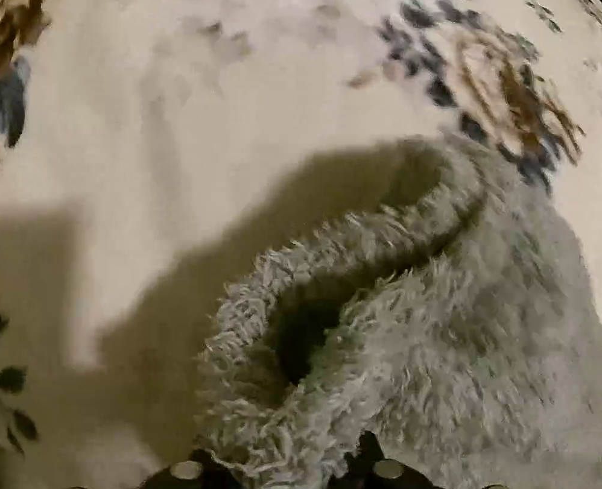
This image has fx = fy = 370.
Q1. i need the depth for the floral bedspread at (158, 74)
[1] 28.7 cm
[2] 58.9 cm
[3] 14.0 cm
[4] 6.8 cm
A1. [3]

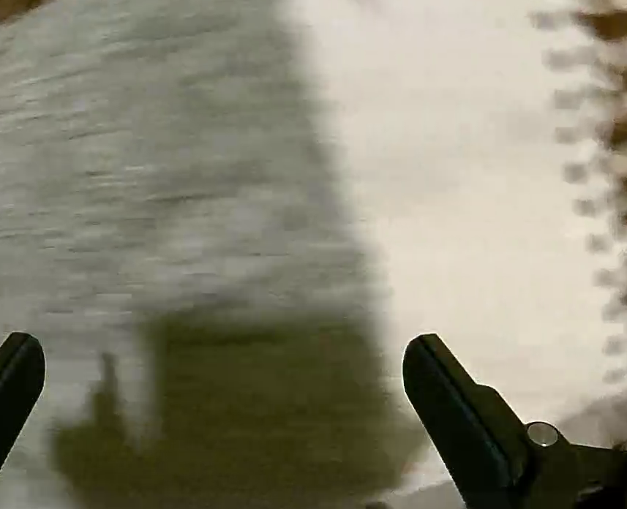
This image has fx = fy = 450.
Q2. i need the depth for the point at (322, 25)
[1] 3.9 cm
[2] 8.5 cm
[3] 18.6 cm
A2. [3]

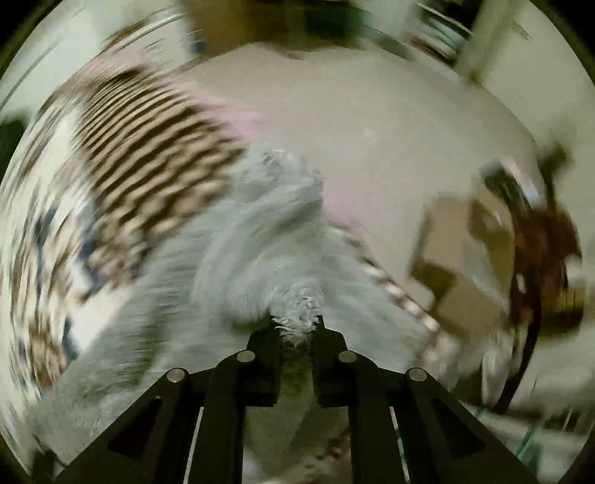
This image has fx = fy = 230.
Q3. i need the depth for the point at (146, 330)
[1] 3.5 cm
[2] 5.7 cm
[3] 9.3 cm
A3. [3]

